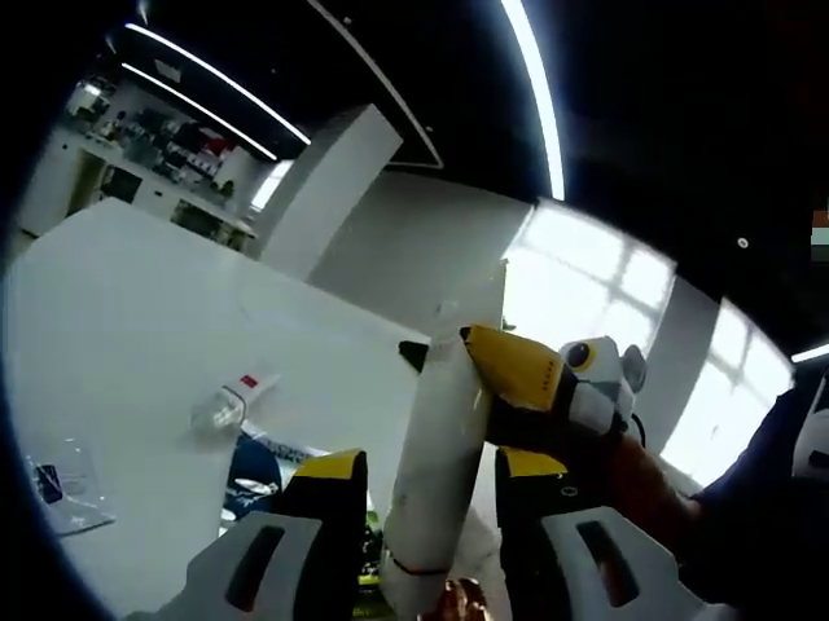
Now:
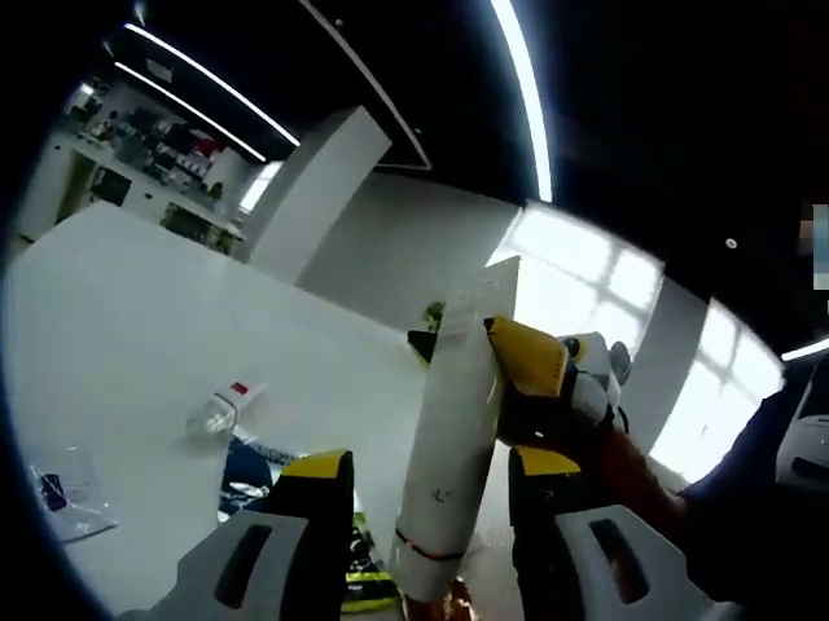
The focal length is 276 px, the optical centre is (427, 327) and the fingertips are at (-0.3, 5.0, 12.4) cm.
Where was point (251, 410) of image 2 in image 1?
[258, 405]
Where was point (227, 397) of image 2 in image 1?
[235, 390]
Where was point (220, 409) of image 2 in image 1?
[228, 402]
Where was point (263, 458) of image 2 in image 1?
[272, 454]
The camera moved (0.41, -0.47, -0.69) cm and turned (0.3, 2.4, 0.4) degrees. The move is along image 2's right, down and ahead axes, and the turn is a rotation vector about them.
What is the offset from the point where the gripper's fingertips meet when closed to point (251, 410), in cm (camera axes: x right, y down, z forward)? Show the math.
Match in image 1: (258, 405)
Lens distortion: too large to triangulate
Estimated depth ≈ 22.8 cm
Right of the camera ≈ -17.7 cm
Down from the camera ≈ 8.5 cm
Offset = (right, down, depth) − fingertips = (-17.7, 8.5, 22.8) − (-0.3, 5.0, 12.4) = (-17.4, 3.5, 10.4) cm
If I closed now, would that point be between the fingertips? no
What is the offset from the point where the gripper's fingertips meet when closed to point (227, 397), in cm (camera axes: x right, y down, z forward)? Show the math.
Match in image 1: (235, 390)
Lens distortion: too large to triangulate
Estimated depth ≈ 18.2 cm
Right of the camera ≈ -16.9 cm
Down from the camera ≈ 6.0 cm
Offset = (right, down, depth) − fingertips = (-16.9, 6.0, 18.2) − (-0.3, 5.0, 12.4) = (-16.6, 1.0, 5.8) cm
If I closed now, would that point be between the fingertips? no
